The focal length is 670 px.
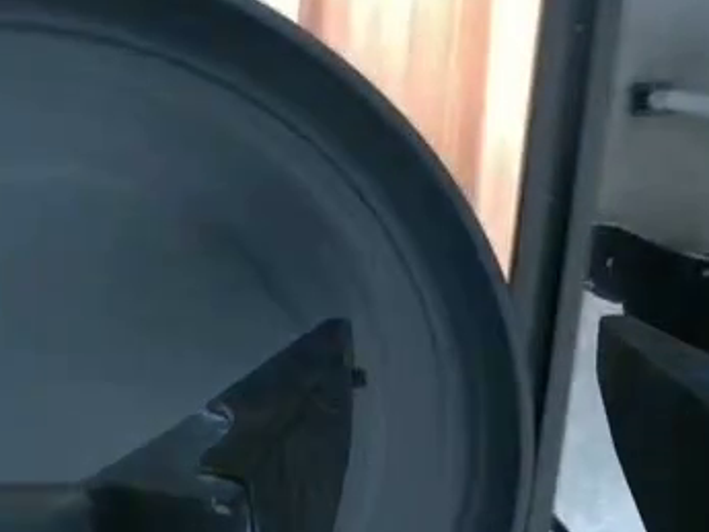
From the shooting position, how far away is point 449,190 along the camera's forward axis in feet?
0.421

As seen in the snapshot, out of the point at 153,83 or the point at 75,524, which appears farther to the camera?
the point at 153,83

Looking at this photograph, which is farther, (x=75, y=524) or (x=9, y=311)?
(x=9, y=311)

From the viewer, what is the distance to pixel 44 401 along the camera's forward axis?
0.466 feet

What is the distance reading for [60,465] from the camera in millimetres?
145

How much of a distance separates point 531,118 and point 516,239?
2.7 cm

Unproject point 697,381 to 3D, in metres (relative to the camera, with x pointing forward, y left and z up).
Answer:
(0.077, -0.041, -0.014)

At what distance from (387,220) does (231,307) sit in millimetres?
38

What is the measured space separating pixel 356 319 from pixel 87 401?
5.8 centimetres

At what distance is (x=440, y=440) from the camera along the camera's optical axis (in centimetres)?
15.4

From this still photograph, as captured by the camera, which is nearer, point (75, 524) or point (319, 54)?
point (75, 524)

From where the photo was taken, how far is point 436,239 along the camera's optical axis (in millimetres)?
137

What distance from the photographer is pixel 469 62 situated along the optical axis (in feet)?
0.457

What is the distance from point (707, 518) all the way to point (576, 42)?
0.344ft

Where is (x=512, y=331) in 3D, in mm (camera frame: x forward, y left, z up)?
(137, -33, -14)

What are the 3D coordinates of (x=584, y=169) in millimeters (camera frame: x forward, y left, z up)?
(146, -52, 22)

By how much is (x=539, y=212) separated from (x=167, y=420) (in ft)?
0.303

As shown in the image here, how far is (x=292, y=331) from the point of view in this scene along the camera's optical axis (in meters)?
0.146

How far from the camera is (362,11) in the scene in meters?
0.135

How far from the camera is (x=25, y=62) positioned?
127 mm

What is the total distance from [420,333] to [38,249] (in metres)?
0.080
